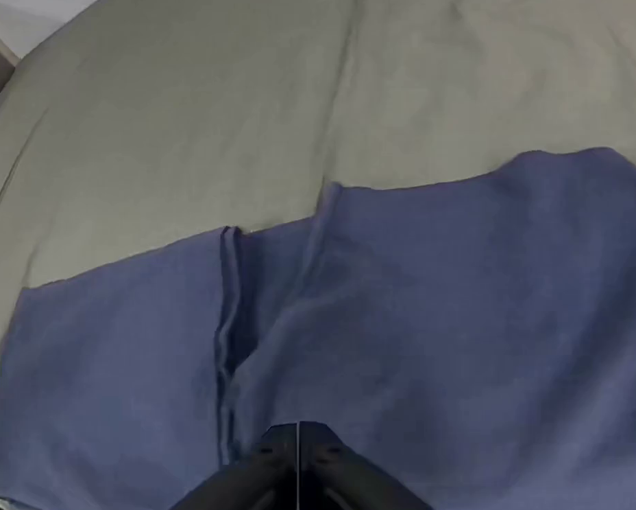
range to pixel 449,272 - 177 millimeters
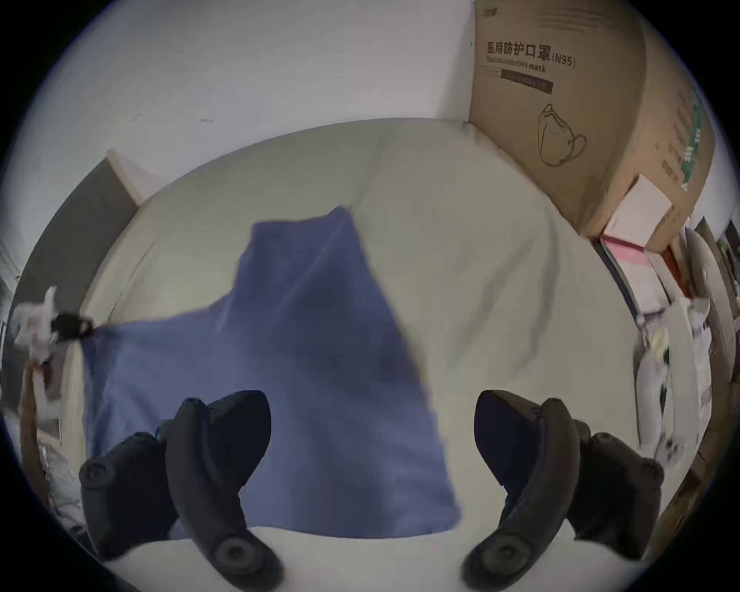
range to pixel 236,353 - 188 millimeters
